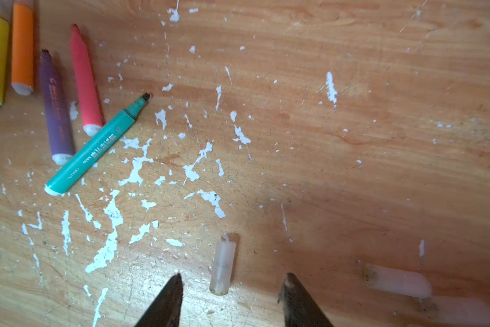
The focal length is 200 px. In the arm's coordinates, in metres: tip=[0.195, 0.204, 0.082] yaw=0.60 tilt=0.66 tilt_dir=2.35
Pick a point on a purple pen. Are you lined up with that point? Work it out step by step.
Purple pen: pixel (60, 133)
Going straight down, the gripper lands at: (242, 252)
Error right in the image ≈ -0.172 m
Error up in the image ≈ 0.101 m
Image right, in the arm's axes = (cos(yaw), sin(yaw)) = (cos(0.60), sin(0.60)) = (0.825, 0.565)
Image up, in the arm's axes = (-sin(yaw), cos(yaw)) = (-0.565, 0.825)
Move = error right × image right + error up × image up = -0.172 × (0.825, 0.565) + 0.101 × (-0.565, 0.825) = (-0.199, -0.014) m
Target = tip + move = (0.195, 0.204) + (-0.199, -0.014) = (-0.004, 0.190) m
Distance to move = √((-0.199)² + (-0.014)²) = 0.199 m
Lined up (within 0.02 m)? 0.199 ≥ 0.02, so no
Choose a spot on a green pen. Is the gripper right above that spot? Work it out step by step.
Green pen: pixel (107, 136)
Going straight down, the gripper lands at: (242, 252)
Error right in the image ≈ -0.123 m
Error up in the image ≈ 0.095 m
Image right, in the arm's axes = (cos(yaw), sin(yaw)) = (cos(0.60), sin(0.60)) = (0.825, 0.565)
Image up, in the arm's axes = (-sin(yaw), cos(yaw)) = (-0.565, 0.825)
Move = error right × image right + error up × image up = -0.123 × (0.825, 0.565) + 0.095 × (-0.565, 0.825) = (-0.155, 0.009) m
Target = tip + move = (0.195, 0.204) + (-0.155, 0.009) = (0.040, 0.213) m
Distance to move = √((-0.155)² + 0.009²) = 0.155 m
Lined up (within 0.02 m)? 0.155 ≥ 0.02, so no
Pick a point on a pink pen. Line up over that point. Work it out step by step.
Pink pen: pixel (79, 50)
Going straight down, the gripper lands at: (242, 252)
Error right in the image ≈ -0.164 m
Error up in the image ≈ 0.184 m
Image right, in the arm's axes = (cos(yaw), sin(yaw)) = (cos(0.60), sin(0.60)) = (0.825, 0.565)
Image up, in the arm's axes = (-sin(yaw), cos(yaw)) = (-0.565, 0.825)
Move = error right × image right + error up × image up = -0.164 × (0.825, 0.565) + 0.184 × (-0.565, 0.825) = (-0.239, 0.059) m
Target = tip + move = (0.195, 0.204) + (-0.239, 0.059) = (-0.044, 0.263) m
Distance to move = √((-0.239)² + 0.059²) = 0.246 m
Lined up before moving (within 0.02 m)? 0.246 ≥ 0.02, so no
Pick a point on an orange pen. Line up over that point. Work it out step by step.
Orange pen: pixel (22, 21)
Going straight down, the gripper lands at: (242, 252)
Error right in the image ≈ -0.239 m
Error up in the image ≈ 0.226 m
Image right, in the arm's axes = (cos(yaw), sin(yaw)) = (cos(0.60), sin(0.60)) = (0.825, 0.565)
Image up, in the arm's axes = (-sin(yaw), cos(yaw)) = (-0.565, 0.825)
Move = error right × image right + error up × image up = -0.239 × (0.825, 0.565) + 0.226 × (-0.565, 0.825) = (-0.325, 0.051) m
Target = tip + move = (0.195, 0.204) + (-0.325, 0.051) = (-0.130, 0.255) m
Distance to move = √((-0.325)² + 0.051²) = 0.329 m
Lined up before moving (within 0.02 m)? 0.329 ≥ 0.02, so no
